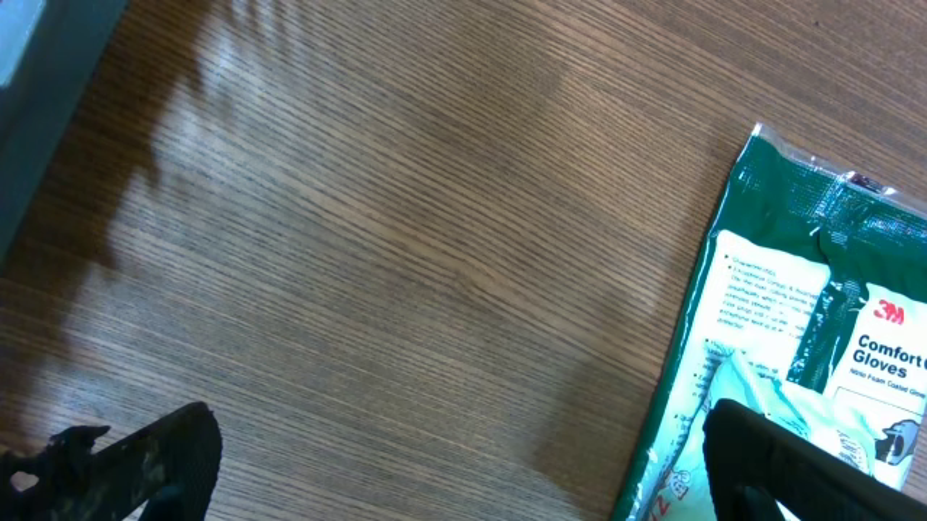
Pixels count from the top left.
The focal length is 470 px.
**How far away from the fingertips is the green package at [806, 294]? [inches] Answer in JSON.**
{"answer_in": 7.3}

